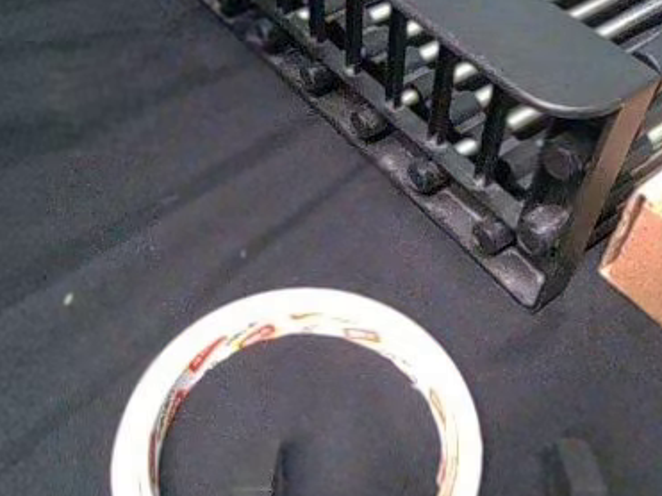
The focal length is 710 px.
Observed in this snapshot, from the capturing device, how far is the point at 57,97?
0.921 feet

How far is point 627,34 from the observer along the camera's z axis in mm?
289

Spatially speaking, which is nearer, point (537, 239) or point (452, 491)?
point (452, 491)

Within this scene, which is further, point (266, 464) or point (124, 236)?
point (124, 236)

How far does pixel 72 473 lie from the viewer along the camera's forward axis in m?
0.187

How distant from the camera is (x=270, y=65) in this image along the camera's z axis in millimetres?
291

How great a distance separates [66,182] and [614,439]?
0.197 metres

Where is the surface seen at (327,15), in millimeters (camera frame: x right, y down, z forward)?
(-1, -97, 292)

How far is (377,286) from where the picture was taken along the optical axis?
222 millimetres

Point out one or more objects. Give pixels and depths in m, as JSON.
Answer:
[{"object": "white tape", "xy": [148, 429], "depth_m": 0.188}]

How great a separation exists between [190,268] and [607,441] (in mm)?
135

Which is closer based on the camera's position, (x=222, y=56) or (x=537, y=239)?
(x=537, y=239)

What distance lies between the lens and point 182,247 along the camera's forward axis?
0.233 meters

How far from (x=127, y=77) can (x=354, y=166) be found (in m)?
0.102

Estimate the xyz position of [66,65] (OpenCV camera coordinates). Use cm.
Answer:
(-10.6, -7.4, 29.3)

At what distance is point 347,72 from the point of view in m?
0.255

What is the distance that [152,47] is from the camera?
0.984 feet

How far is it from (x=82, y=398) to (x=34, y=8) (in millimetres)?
198
